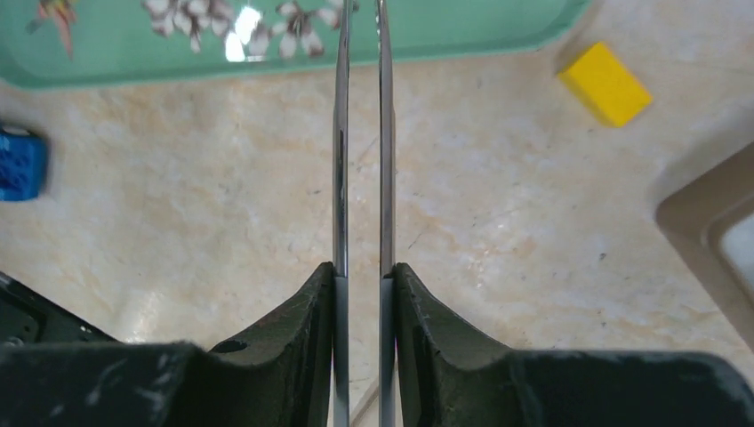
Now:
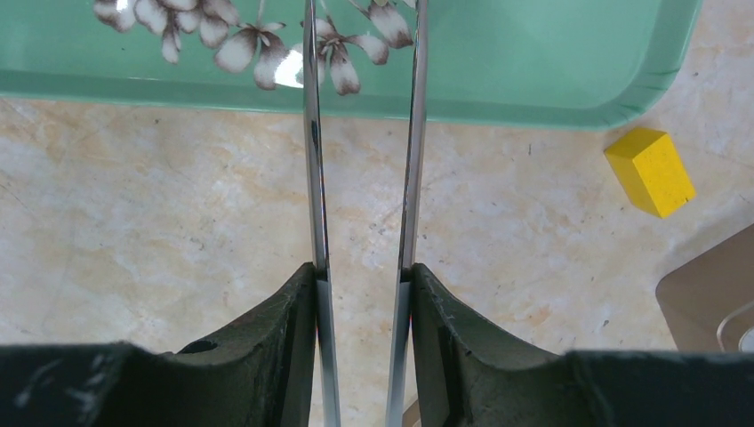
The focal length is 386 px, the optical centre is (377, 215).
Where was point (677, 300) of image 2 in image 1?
[672, 221]
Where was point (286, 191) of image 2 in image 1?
[281, 140]
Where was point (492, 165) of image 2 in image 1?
[446, 101]
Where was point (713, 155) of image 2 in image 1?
[684, 64]
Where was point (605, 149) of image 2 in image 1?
[556, 73]
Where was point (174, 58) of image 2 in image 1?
[198, 49]
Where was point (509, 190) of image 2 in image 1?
[467, 122]
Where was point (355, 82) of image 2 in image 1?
[319, 45]
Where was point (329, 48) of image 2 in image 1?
[297, 24]
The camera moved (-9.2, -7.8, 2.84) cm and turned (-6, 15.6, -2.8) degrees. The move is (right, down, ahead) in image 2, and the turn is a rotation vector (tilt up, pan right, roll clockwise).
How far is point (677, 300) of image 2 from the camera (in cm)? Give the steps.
In image 1: (672, 221)
Lens distortion: small
With the camera's turn undone = (672, 221) rotated by (6, -15.6, 2.8) degrees = (532, 192)
Shift in x = 532 - 677 = -145 px
Pixels from centre = 532 - 377 = 155 px
Depth = (focal length * move right - pixels from centre * move ahead) / shift = (386 * (-9.2) - 155 * 2.84) / (-145) = (-3551.2 - 440.2) / (-145) = -3991.4 / (-145) = 27.5 cm
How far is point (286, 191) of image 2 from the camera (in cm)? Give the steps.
In image 1: (281, 140)
Lens distortion: small
With the camera's turn undone = (281, 140) rotated by (6, -15.6, 2.8) degrees = (159, 77)
Shift in x = 159 - 286 = -127 px
Pixels from centre = 159 - 377 = -218 px
Depth = (focal length * move right - pixels from centre * move ahead) / shift = (386 * (-9.2) - (-218) * 2.84) / (-127) = (-3551.2 - (-619.12)) / (-127) = -2932.08 / (-127) = 23.1 cm
